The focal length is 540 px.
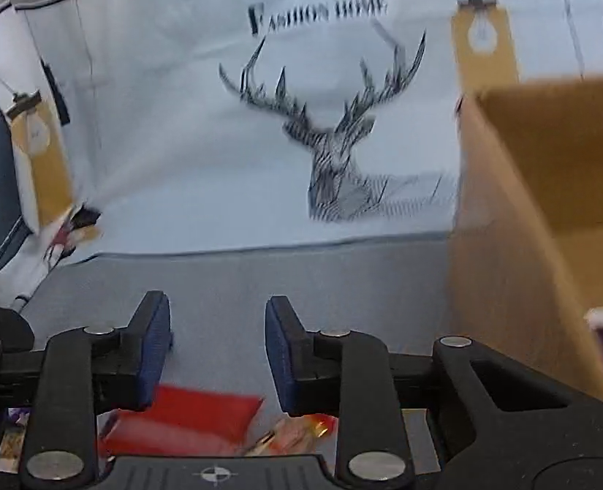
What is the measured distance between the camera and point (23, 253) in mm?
413

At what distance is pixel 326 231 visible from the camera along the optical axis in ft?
1.343

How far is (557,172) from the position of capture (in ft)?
0.987

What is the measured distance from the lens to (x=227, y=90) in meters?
0.476

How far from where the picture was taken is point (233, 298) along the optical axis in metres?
0.361

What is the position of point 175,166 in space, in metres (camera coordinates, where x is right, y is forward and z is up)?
(-0.113, 0.481, 0.071)

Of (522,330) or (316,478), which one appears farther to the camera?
(522,330)

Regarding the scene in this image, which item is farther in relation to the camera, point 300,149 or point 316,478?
point 300,149

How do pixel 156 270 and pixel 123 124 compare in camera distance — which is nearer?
pixel 156 270

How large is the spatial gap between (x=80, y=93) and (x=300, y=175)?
23.2cm

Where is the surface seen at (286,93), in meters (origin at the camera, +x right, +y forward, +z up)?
(-0.012, 0.470, 0.133)

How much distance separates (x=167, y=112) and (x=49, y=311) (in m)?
0.217

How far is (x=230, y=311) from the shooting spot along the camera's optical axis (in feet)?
1.151

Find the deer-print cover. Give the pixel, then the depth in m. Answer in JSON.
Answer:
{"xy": [333, 126], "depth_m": 0.480}

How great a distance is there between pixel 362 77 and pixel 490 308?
0.295 meters

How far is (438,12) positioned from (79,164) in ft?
1.228

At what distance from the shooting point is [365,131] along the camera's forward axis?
1.574 feet

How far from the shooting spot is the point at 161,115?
485 millimetres
